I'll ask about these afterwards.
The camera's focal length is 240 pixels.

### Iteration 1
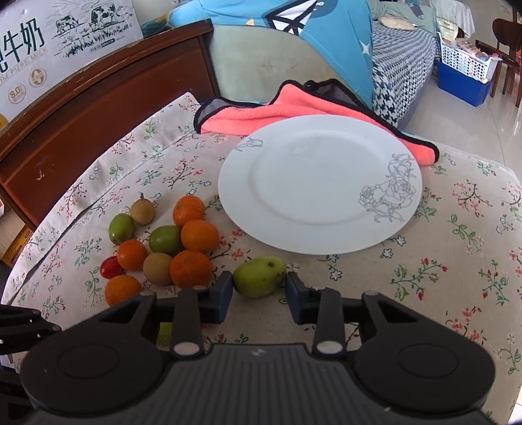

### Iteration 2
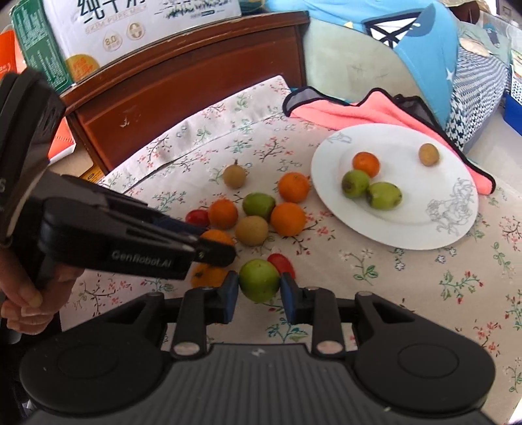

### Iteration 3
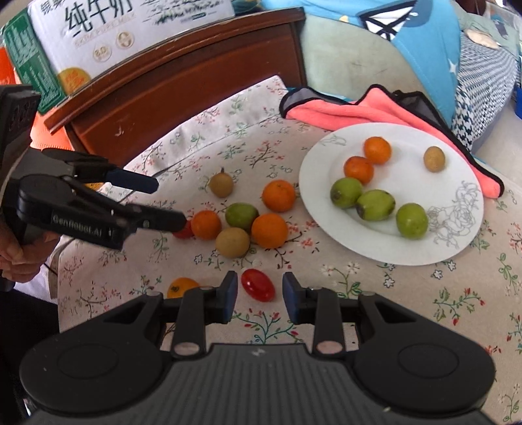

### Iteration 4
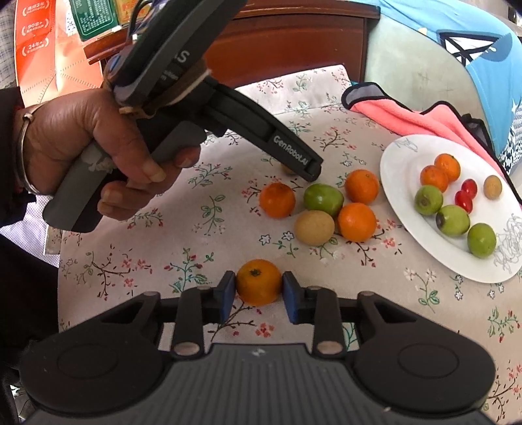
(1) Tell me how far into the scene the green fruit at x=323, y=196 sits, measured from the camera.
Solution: Maybe 7.5 inches.
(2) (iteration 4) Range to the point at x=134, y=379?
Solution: I'd say 1.6 inches.
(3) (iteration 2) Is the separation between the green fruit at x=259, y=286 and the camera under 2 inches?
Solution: No.
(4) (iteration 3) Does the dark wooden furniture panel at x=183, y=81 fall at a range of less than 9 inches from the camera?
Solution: No.
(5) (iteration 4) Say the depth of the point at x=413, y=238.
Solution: Looks like 7.0 inches.
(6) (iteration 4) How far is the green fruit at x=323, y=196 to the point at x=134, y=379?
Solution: Close to 7.0 inches.
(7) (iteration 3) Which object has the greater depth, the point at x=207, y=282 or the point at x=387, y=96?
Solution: The point at x=387, y=96 is the more distant one.
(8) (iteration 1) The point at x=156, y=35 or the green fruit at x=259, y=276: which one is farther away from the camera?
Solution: The point at x=156, y=35 is the farther one.
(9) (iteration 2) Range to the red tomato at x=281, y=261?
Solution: Estimated at 7.4 inches.
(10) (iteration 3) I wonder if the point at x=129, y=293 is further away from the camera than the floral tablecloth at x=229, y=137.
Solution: No.
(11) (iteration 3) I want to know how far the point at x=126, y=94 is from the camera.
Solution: Depth: 11.6 inches.
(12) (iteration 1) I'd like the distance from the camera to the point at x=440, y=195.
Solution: The camera is 7.7 inches from the point at x=440, y=195.
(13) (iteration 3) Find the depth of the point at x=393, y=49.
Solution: The depth is 9.8 inches.
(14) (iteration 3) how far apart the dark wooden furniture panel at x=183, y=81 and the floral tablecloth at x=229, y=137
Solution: It's about 4.9 inches.
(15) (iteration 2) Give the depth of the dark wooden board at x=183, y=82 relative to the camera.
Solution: I'd say 13.2 inches.
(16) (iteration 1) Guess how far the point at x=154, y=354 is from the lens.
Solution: 2.0 inches.
